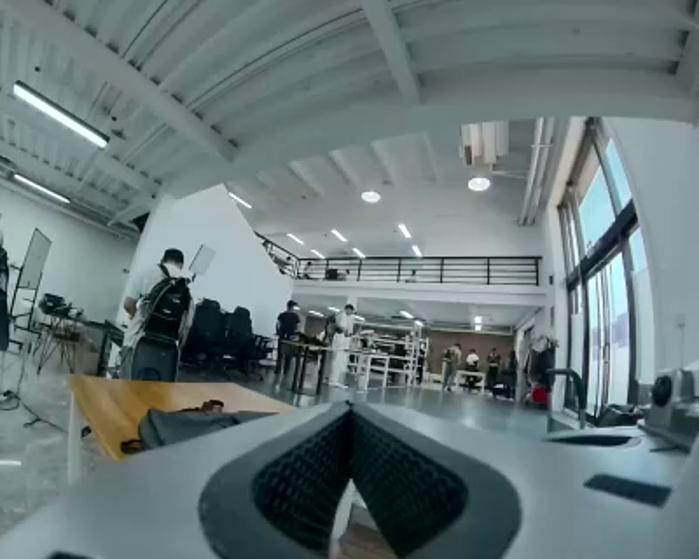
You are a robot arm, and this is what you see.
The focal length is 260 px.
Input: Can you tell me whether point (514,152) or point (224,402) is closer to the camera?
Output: Point (224,402)
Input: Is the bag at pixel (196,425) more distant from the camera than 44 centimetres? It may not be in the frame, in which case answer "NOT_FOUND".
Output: Yes
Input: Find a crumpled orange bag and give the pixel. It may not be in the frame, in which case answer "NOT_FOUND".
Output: NOT_FOUND
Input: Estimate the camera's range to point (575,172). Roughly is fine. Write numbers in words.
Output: Three hundred ninety-one centimetres
